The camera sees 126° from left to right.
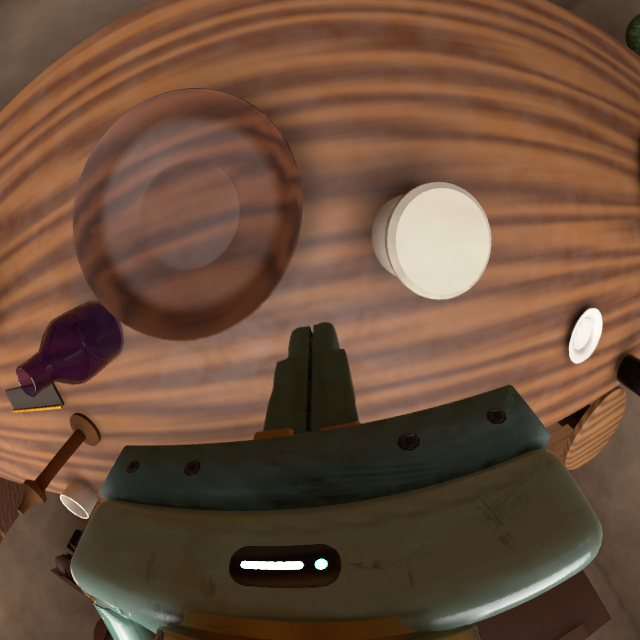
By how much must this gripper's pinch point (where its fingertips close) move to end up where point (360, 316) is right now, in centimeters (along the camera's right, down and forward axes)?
(5.0, -1.5, 18.5)

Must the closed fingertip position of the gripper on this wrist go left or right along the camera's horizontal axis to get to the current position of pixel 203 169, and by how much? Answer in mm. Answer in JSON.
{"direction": "left", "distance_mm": 124}

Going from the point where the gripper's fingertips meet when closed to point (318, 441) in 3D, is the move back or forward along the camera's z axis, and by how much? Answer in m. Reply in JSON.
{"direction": "back", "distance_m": 0.091}

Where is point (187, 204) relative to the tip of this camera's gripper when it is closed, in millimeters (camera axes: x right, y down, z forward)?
(-143, -138, 127)

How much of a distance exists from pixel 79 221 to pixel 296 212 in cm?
24.8

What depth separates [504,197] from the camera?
0.974 ft

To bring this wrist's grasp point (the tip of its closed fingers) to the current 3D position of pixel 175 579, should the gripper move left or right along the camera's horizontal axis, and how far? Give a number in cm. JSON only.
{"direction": "left", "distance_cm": 2.3}

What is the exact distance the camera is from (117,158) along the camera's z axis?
0.770 ft

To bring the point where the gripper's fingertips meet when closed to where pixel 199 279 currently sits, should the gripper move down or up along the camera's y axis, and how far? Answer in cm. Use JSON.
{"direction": "up", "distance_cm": 5.6}

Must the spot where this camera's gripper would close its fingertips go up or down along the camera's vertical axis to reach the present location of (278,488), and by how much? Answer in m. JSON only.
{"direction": "down", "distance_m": 0.023}

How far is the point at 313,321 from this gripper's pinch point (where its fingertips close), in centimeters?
18.5

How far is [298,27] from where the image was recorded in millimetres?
219

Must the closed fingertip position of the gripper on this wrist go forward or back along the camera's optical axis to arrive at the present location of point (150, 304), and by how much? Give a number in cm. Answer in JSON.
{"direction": "forward", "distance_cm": 14.2}

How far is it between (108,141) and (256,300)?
0.807ft

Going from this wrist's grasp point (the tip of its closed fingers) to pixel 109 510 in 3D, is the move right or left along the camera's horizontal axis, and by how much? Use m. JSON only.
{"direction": "left", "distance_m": 0.049}

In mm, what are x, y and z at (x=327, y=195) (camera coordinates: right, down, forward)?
(8, -133, 292)

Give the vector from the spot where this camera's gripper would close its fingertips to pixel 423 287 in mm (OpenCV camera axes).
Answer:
(94, -40, 93)

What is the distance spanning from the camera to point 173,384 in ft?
1.166

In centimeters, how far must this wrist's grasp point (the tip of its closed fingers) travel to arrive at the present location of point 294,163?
16.9

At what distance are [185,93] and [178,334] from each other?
249 mm
